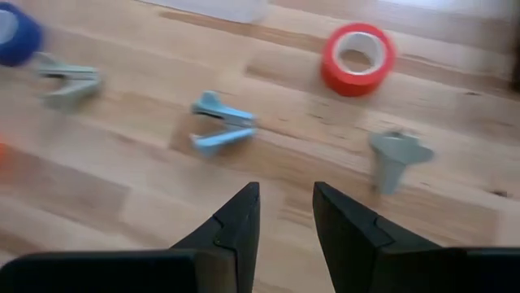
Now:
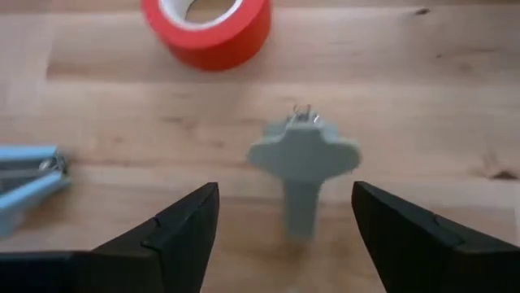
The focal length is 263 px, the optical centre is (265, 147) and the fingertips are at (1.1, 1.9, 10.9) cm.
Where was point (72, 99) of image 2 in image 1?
[259, 90]
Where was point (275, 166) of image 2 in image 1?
[388, 150]
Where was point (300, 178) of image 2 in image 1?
[398, 159]
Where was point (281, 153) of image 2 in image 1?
[397, 144]
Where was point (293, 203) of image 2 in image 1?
[389, 172]
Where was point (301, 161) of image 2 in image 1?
[403, 151]
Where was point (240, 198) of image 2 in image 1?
[346, 168]
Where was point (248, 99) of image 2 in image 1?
[362, 117]
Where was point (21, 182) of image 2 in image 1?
[234, 129]
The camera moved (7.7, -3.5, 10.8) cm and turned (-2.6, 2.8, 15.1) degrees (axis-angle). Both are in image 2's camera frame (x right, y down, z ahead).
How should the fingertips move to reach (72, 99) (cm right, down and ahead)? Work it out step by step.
Same point in image 1: (259, 90)
Lens distortion: small
Corrected for the turn = (259, 90) rotated by (2.6, -2.8, -15.1) degrees = (230, 83)
Disparity in x = 230 - 72 = 158 px
Pixels from centre = 230 - 265 = -35 px
Depth = (focal length * move right - pixels from centre * move ahead) / disparity = (263 * 7.7 - (-35) * 10.8) / 158 = (2025.1 - (-378)) / 158 = 2403.1 / 158 = 15.2 cm
Right of the camera: about -11.3 cm
Down from the camera: about -2.8 cm
From the fingertips = (right, down, depth) - fingertips = (-11.3, -2.8, 15.2) - (1.1, 1.9, 10.9) = (-12.4, -4.7, 4.3) cm
If I closed now, would that point be between the fingertips? no
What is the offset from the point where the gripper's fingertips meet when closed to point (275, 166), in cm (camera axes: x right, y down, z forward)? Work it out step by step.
Same point in image 1: (388, 150)
Lens distortion: small
Corrected for the turn = (388, 150) rotated by (2.6, -2.8, -15.1) degrees = (368, 108)
Disparity in x = 368 - 275 = 93 px
Pixels from centre = 368 - 265 = 103 px
Depth = (focal length * move right - pixels from centre * move ahead) / disparity = (263 * 7.7 - 103 * 10.8) / 93 = (2025.1 - 1112.4) / 93 = 912.7 / 93 = 9.8 cm
Right of the camera = (x - centre x) * depth / focal length = (275 - 265) * 9.8 / 263 = 0.4 cm
Down from the camera = (y - centre y) * depth / focal length = (166 - 147) * 9.8 / 263 = 0.7 cm
From the fingertips = (right, down, depth) - fingertips = (0.4, 0.7, 9.8) - (1.1, 1.9, 10.9) = (-0.7, -1.2, -1.1) cm
If I closed now, would that point be between the fingertips? maybe
